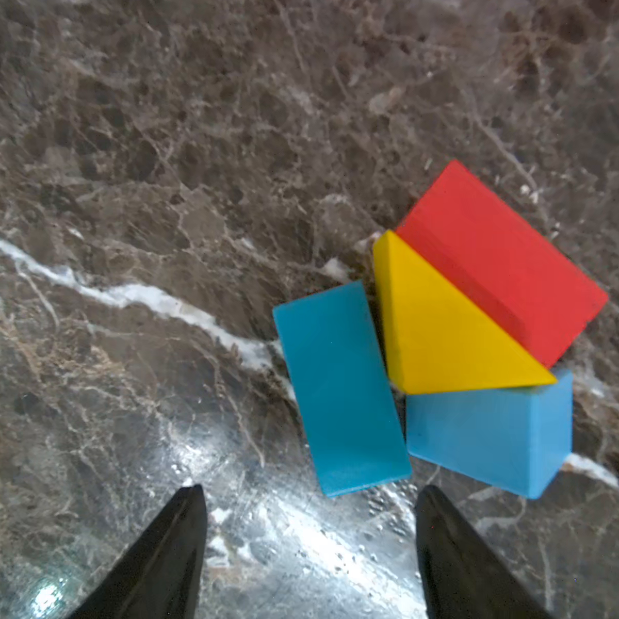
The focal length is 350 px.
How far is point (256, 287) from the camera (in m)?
0.122
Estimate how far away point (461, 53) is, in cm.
11.4
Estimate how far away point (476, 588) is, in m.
0.062
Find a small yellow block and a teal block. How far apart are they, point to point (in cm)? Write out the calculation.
Small yellow block: at (450, 351), depth: about 9.2 cm
Teal block: at (326, 329), depth: about 10.7 cm
Difference in the image plane: about 3.2 cm
Depth difference = 10.7 - 9.2 = 1.5 cm
Straight-line distance = sqrt(difference in the image plane^2 + depth difference^2) = sqrt(3.2^2 + 1.5^2) = 3.5 cm
